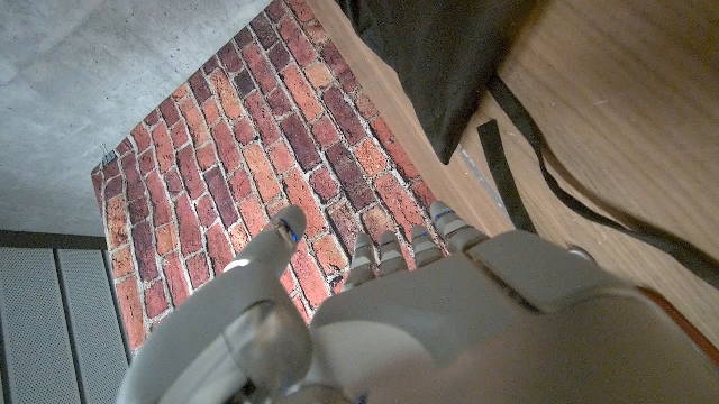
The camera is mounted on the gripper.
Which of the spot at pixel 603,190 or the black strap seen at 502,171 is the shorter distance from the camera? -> the spot at pixel 603,190
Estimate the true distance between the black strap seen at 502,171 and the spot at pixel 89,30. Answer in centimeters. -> ~112.1 cm
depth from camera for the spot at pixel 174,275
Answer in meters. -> ~0.689 m
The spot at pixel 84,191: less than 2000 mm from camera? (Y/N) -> Y
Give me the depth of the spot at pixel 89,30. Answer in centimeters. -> ~72.5 cm
